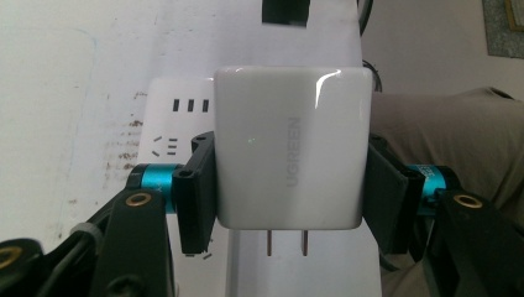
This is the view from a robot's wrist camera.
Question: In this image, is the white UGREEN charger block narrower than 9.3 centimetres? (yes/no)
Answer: yes

